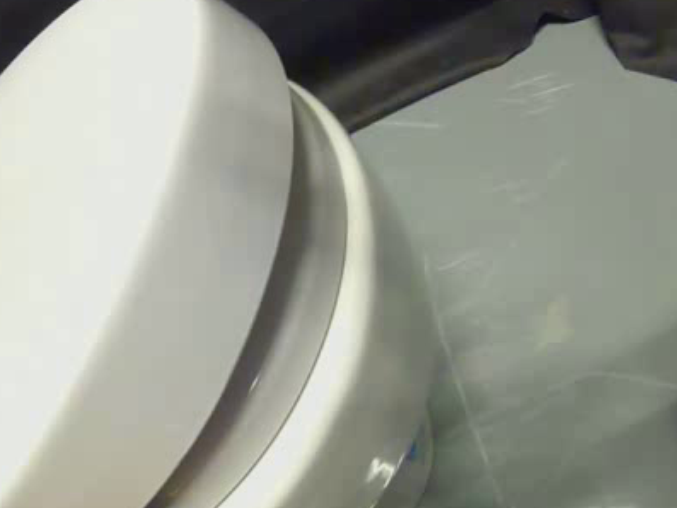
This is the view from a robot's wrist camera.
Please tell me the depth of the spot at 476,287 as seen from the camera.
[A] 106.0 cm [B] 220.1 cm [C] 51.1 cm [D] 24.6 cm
C
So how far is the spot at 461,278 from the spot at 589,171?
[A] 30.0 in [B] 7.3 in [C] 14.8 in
B
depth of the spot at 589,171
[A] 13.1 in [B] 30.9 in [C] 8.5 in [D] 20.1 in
D
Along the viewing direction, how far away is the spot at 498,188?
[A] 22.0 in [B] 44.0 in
A
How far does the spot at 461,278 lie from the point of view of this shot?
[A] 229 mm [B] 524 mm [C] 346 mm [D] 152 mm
B
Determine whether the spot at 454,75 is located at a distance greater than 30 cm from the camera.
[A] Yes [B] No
A
